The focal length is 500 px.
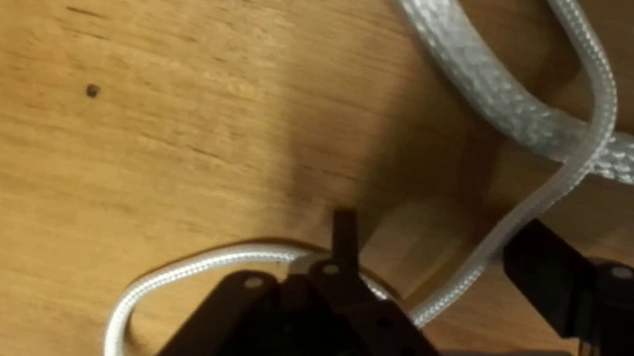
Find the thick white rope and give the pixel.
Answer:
(485,78)

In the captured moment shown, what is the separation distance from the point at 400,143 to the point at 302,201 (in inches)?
1.53

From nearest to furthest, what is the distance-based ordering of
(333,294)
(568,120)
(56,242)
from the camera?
(333,294) < (568,120) < (56,242)

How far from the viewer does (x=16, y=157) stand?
0.177 metres

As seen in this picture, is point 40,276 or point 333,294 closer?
point 333,294

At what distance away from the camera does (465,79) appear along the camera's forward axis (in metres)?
0.141

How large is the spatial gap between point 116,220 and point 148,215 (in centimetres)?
1.3

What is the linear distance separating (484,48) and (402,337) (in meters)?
0.087

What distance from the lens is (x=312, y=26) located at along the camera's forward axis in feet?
0.479

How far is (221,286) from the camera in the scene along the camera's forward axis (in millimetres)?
118

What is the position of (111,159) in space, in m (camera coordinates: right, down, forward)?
(-0.069, -0.006, 0.173)

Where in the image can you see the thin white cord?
[553,189]

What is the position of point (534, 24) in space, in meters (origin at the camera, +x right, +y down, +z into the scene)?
(0.061, -0.043, 0.137)

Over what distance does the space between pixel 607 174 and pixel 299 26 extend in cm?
10.2

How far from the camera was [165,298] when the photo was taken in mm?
194

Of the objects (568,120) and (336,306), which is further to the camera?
(568,120)

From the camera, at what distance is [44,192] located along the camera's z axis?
0.182 meters

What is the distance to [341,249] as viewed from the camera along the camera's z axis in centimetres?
13.9

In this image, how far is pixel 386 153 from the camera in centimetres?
15.9
